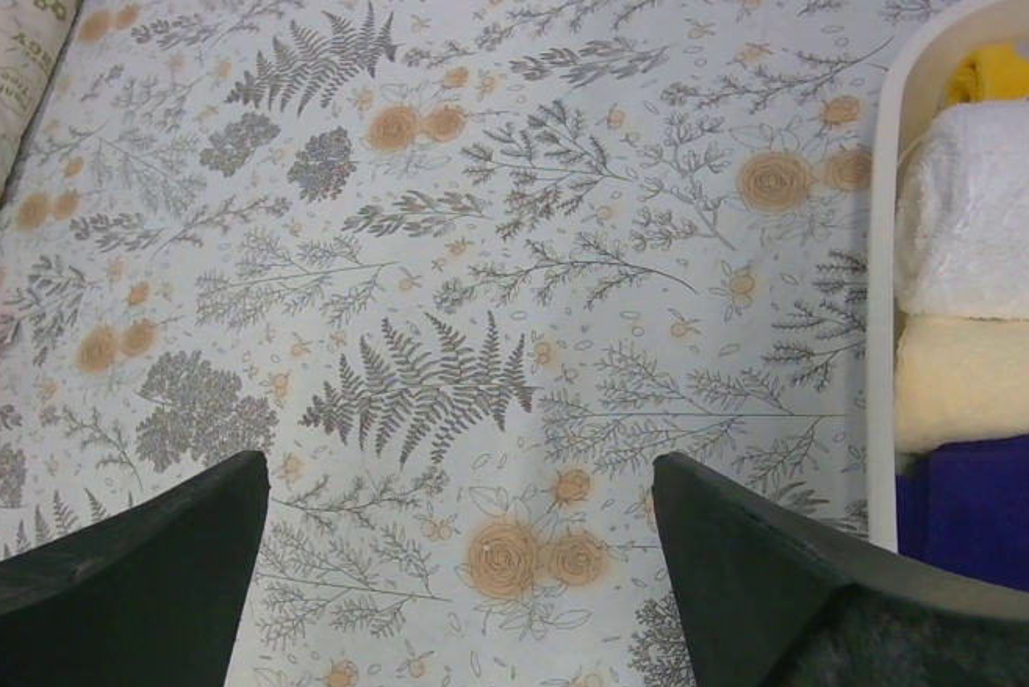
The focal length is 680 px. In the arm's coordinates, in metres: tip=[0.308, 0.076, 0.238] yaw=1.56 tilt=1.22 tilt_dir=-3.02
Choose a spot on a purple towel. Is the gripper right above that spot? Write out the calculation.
Purple towel: pixel (1006, 501)
Where the gripper would land: (612, 547)
Offset right in the picture ≈ 0.158 m
Offset up in the picture ≈ 0.008 m
Picture right, in the arm's axes = (cos(yaw), sin(yaw)) = (cos(1.56), sin(1.56)) = (0.011, 1.000)
Picture up, in the arm's axes = (-sin(yaw), cos(yaw)) = (-1.000, 0.011)
Move = offset right × picture right + offset up × picture up = 0.158 × (0.011, 1.000) + 0.008 × (-1.000, 0.011) = (-0.006, 0.158) m
New position = tip + move = (0.308, 0.076) + (-0.006, 0.158) = (0.302, 0.234) m
Length of the move = √((-0.006)² + 0.158²) = 0.158 m
Lined up (within 0.02 m)? 0.158 ≥ 0.02, so no
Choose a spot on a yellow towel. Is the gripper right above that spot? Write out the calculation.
Yellow towel: pixel (996, 379)
Where the gripper would land: (612, 547)
Offset right in the picture ≈ 0.166 m
Offset up in the picture ≈ 0.057 m
Picture right, in the arm's axes = (cos(yaw), sin(yaw)) = (cos(1.56), sin(1.56)) = (0.011, 1.000)
Picture up, in the arm's axes = (-sin(yaw), cos(yaw)) = (-1.000, 0.011)
Move = offset right × picture right + offset up × picture up = 0.166 × (0.011, 1.000) + 0.057 × (-1.000, 0.011) = (-0.055, 0.167) m
New position = tip + move = (0.308, 0.076) + (-0.055, 0.167) = (0.253, 0.243) m
Length of the move = √((-0.055)² + 0.167²) = 0.176 m
Lined up (within 0.02 m)? 0.176 ≥ 0.02, so no
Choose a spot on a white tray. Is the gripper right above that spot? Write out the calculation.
White tray: pixel (956, 32)
Where the gripper would land: (612, 547)
Offset right in the picture ≈ 0.179 m
Offset up in the picture ≈ 0.215 m
Picture right, in the arm's axes = (cos(yaw), sin(yaw)) = (cos(1.56), sin(1.56)) = (0.011, 1.000)
Picture up, in the arm's axes = (-sin(yaw), cos(yaw)) = (-1.000, 0.011)
Move = offset right × picture right + offset up × picture up = 0.179 × (0.011, 1.000) + 0.215 × (-1.000, 0.011) = (-0.213, 0.181) m
New position = tip + move = (0.308, 0.076) + (-0.213, 0.181) = (0.095, 0.257) m
Length of the move = √((-0.213)² + 0.181²) = 0.280 m
Lined up (within 0.02 m)? 0.280 ≥ 0.02, so no
